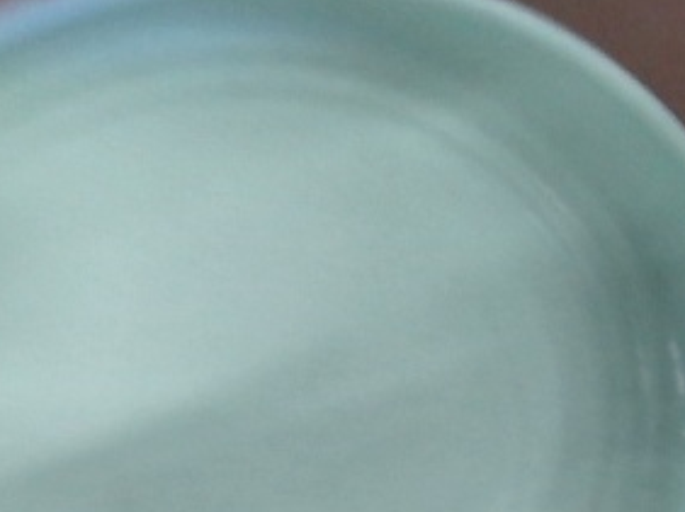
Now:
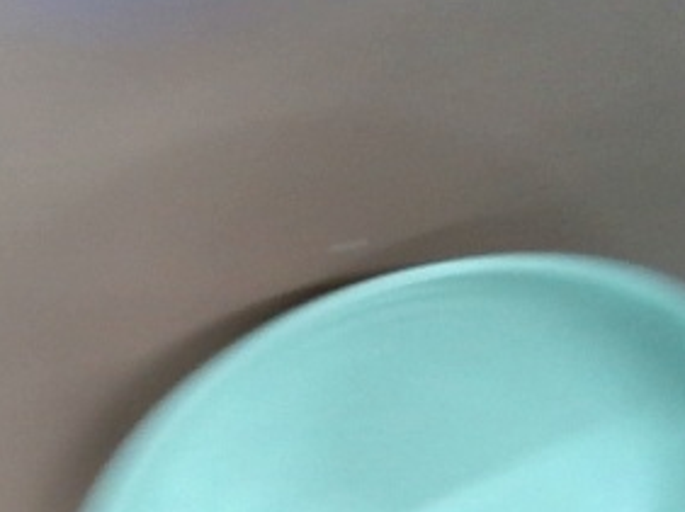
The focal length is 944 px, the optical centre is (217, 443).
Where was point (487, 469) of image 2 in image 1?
[332, 348]
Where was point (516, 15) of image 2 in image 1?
out of view
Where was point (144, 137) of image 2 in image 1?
out of view
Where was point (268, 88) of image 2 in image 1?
out of view
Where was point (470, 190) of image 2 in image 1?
out of view
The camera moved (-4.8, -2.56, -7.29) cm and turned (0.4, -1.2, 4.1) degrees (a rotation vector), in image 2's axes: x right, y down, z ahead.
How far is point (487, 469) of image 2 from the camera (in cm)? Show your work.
In image 1: (332, 348)
Lens distortion: small
With the camera's turn undone = (332, 348) rotated by (-0.4, 1.2, -4.1) degrees = (345, 346)
Parallax in x = 345 - 487 = -142 px
Pixels from centre = 345 - 217 = 128 px
Depth = (focal length * move right - pixels from centre * move ahead) / parallax = (944 * (-4.8) - 128 * (-7.29)) / (-142) = (-4531.2 - (-933.12)) / (-142) = -3598.08 / (-142) = 25.3 cm
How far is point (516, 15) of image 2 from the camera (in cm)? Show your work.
In image 1: out of view, so can't triangulate
Estimated depth ~ 20.2 cm
